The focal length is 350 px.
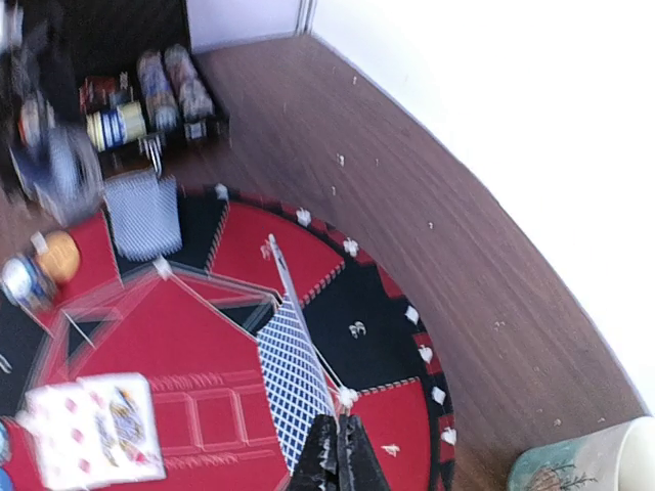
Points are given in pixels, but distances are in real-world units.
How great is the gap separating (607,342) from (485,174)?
30.6 cm

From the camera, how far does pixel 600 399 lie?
1.041 feet

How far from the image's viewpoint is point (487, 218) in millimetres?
434

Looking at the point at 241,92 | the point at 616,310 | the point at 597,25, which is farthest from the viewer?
the point at 241,92

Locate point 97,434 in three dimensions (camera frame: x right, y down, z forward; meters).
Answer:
(-0.189, 0.155, 0.207)

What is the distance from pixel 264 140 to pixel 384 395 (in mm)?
326

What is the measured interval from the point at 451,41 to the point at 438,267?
1.072 ft

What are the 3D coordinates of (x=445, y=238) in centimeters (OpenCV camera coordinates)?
(13.4, -0.4, 39.7)

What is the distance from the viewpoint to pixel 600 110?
0.296 metres

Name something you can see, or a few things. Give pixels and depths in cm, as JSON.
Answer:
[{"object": "patterned mug", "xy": [573, 465], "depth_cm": 18.6}]

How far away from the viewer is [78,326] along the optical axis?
0.251m

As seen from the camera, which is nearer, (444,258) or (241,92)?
(444,258)

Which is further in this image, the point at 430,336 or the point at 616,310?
the point at 616,310

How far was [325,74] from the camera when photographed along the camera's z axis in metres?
0.545

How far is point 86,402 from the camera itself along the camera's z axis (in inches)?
8.55

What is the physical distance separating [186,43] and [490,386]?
634 millimetres

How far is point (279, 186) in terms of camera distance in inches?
15.26

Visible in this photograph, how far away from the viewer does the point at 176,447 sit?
0.223m
